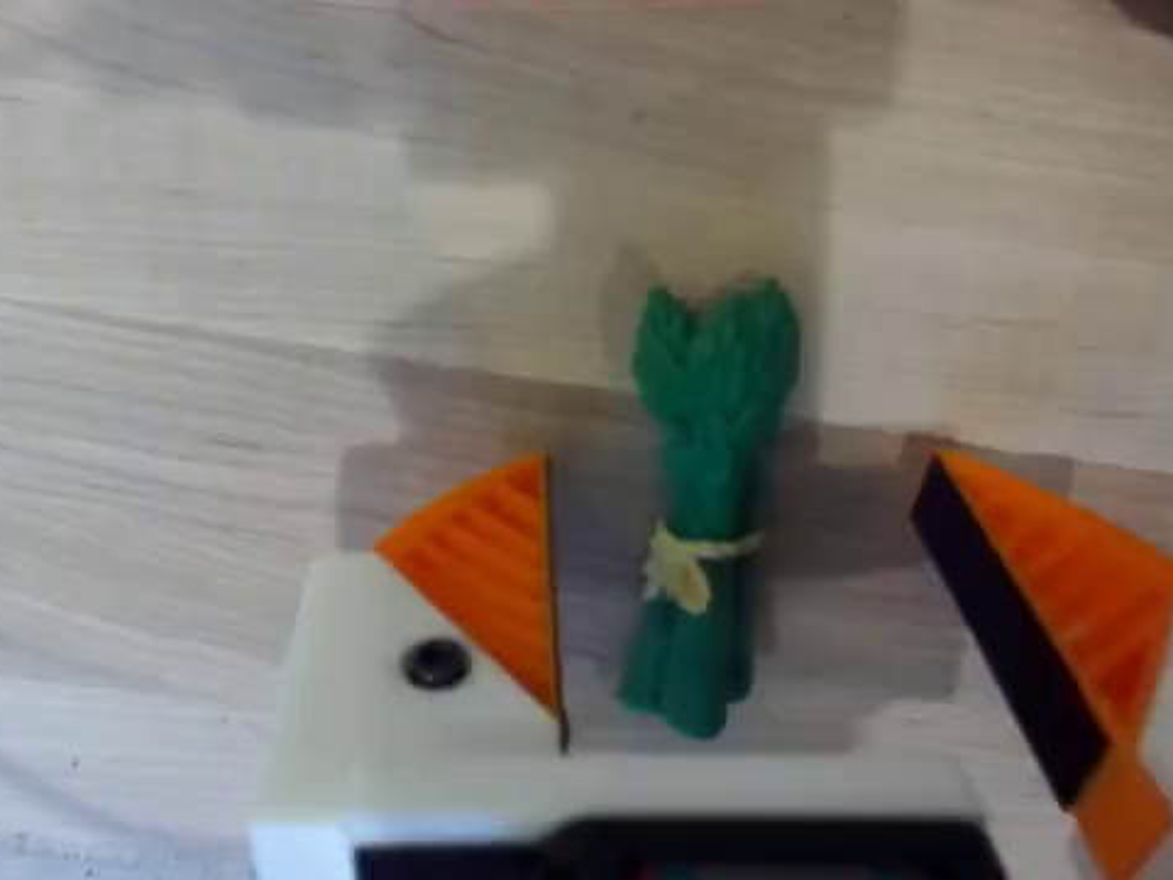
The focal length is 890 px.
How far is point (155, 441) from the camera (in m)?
0.199
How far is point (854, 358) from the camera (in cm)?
19.7
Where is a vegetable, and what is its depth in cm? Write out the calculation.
Position in the image: (709, 499)
Opposite edges: (699, 739), (718, 295)
Size in the image = √((718 - 699)² + (739 - 295)²) = 444 px
Physical size ≈ 9.7 cm
Distance from the camera = focal length × physical size / size in the image = 890 × 9.7 / 444 = 19.4 cm
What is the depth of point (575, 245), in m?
0.189
